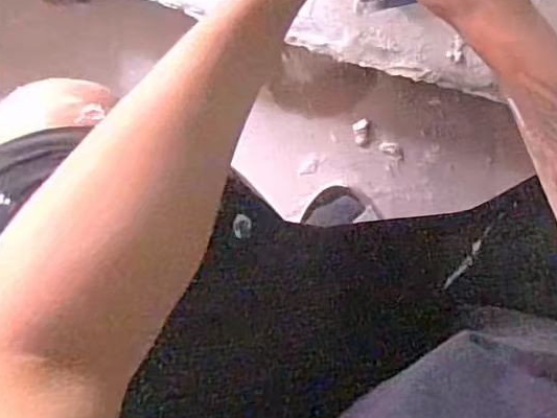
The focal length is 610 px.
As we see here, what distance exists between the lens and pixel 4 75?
2.295ft

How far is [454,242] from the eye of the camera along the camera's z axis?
1.519 feet

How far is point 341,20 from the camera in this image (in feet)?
1.90

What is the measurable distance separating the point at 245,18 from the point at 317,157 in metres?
0.34

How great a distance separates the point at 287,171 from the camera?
0.67 metres

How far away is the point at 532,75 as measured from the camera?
1.026 feet

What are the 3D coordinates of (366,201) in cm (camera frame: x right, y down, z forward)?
(9.7, -1.1, 65.5)

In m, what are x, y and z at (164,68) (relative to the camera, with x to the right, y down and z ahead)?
(-0.058, -0.076, 0.327)

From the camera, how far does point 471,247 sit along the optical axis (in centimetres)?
45.9

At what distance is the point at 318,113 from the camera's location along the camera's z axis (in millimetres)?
651

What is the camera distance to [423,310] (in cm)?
46.5

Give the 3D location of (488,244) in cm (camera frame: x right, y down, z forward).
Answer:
(16.3, 2.6, 45.9)

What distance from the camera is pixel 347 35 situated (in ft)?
1.92
